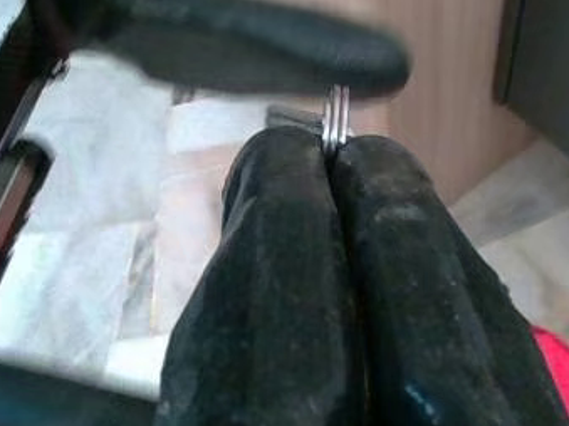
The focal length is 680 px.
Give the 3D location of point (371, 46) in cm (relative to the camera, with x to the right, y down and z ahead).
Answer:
(1.6, -3.1, 12.3)

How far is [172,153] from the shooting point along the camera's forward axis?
117.1 centimetres

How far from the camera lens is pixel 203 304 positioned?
6.2 centimetres

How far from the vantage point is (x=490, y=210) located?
0.984 m

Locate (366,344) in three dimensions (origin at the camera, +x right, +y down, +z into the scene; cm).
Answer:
(0.7, 1.2, 6.1)

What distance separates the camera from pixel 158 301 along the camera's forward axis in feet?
3.426

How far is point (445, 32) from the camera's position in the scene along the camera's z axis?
2.097 ft

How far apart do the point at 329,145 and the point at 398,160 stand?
0.015 metres

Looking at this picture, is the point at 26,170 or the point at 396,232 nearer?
the point at 396,232

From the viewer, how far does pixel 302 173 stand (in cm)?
7.9

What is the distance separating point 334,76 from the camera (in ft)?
0.402

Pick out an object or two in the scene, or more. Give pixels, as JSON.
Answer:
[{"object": "small metal ring", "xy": [336, 113]}]

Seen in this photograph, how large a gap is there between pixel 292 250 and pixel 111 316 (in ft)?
3.386

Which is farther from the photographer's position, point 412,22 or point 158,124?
point 158,124

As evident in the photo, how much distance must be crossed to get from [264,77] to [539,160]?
94.4 centimetres

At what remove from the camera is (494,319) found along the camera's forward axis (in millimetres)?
62

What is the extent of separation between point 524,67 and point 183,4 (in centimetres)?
70.8

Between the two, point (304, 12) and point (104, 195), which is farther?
point (104, 195)
